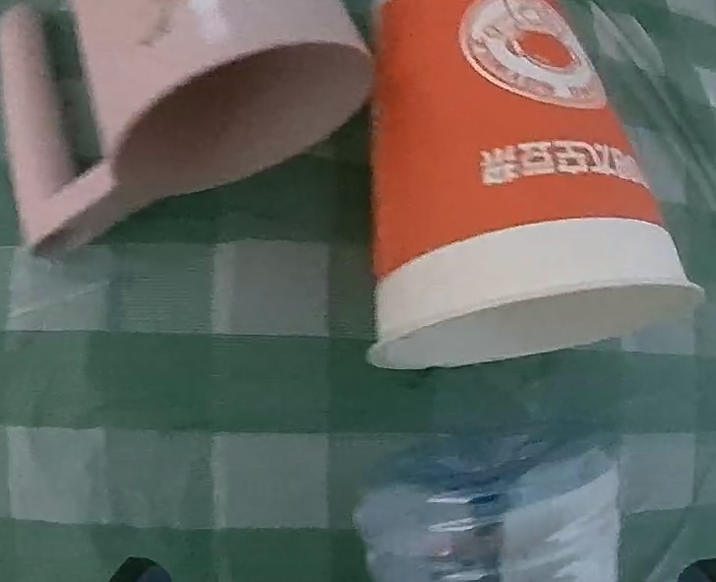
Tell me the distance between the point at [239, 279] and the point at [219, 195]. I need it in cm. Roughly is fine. around 3 cm
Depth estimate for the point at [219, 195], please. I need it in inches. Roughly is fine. around 7 in
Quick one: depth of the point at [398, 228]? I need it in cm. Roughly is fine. around 14 cm
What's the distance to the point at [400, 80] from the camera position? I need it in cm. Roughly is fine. around 15 cm
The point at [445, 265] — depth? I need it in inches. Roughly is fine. around 5 in
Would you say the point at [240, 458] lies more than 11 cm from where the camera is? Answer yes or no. yes
